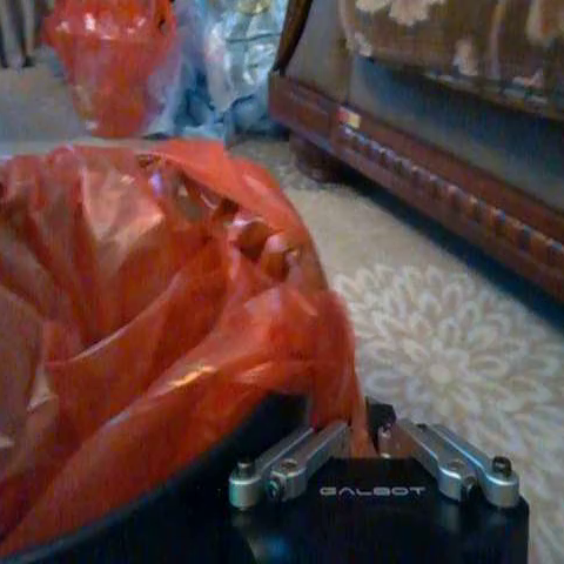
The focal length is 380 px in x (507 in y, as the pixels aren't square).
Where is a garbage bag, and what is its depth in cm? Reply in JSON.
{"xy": [115, 46], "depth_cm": 90.5}
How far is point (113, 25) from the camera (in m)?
0.907
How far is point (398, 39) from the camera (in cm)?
54.6
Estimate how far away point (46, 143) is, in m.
0.918
